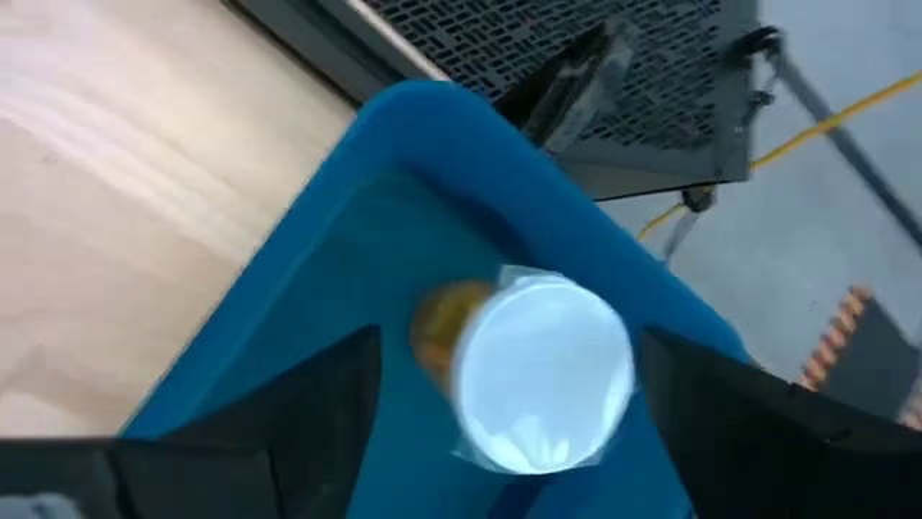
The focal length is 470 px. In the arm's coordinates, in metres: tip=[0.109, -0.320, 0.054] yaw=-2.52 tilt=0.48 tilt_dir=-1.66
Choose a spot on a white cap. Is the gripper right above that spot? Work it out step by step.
White cap: at (526, 366)
Going straight down, the gripper lands at: (508, 341)
Gap right in the picture ≈ 0.002 m
Gap up in the picture ≈ -0.004 m
Picture right, in the arm's axes = (cos(yaw), sin(yaw)) = (cos(-2.52), sin(-2.52)) = (-0.813, -0.582)
Picture up, in the arm's axes = (-sin(yaw), cos(yaw)) = (0.582, -0.813)
Move = gap right × picture right + gap up × picture up = 0.002 × (-0.813, -0.582) + (-0.004) × (0.582, -0.813) = (-0.004, 0.002) m
Target = tip + move = (0.109, -0.320) + (-0.004, 0.002) = (0.105, -0.318) m
Length of the move = √((-0.004)² + 0.002²) = 0.004 m
Lined up (within 0.02 m)? 0.004 < 0.02, so yes
